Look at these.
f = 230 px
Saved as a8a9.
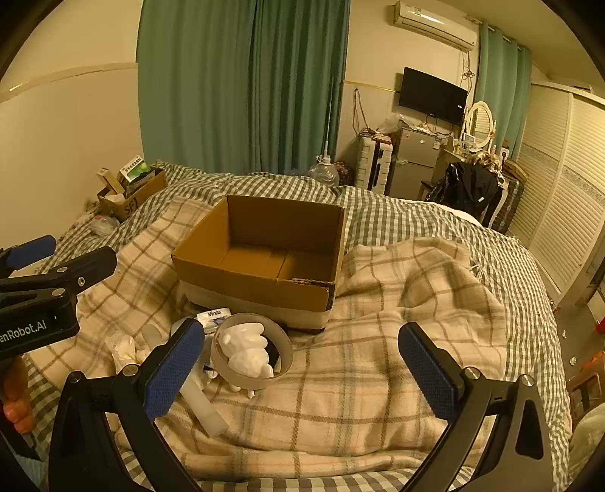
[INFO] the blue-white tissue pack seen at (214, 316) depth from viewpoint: 26 centimeters
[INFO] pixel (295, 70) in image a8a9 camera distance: 179 centimeters
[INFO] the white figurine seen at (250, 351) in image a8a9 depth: 22 centimeters
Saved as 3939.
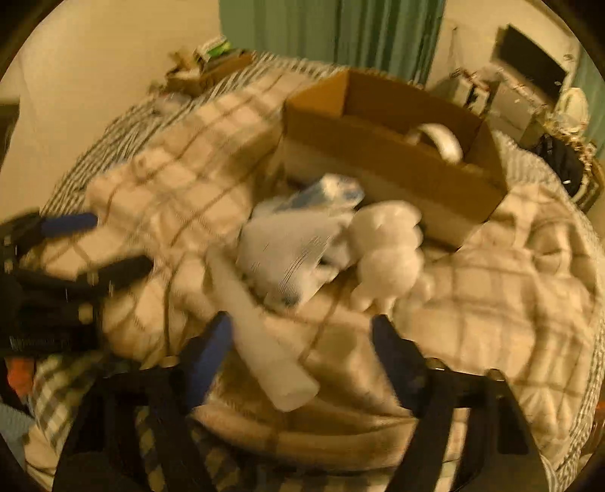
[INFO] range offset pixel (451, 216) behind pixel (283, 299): 4 centimeters
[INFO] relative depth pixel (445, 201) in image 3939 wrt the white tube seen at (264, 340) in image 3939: 5 centimeters
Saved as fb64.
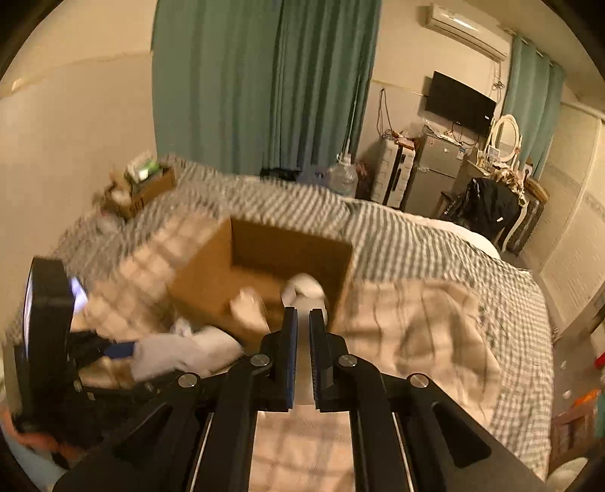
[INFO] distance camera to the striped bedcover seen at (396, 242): 47 centimeters
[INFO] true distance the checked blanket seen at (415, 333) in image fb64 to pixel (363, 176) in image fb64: 190 centimeters
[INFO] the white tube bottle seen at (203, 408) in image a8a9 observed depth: 17 centimeters
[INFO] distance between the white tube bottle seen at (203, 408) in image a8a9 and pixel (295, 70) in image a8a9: 255 centimeters
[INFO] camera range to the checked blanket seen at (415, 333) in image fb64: 32 centimeters
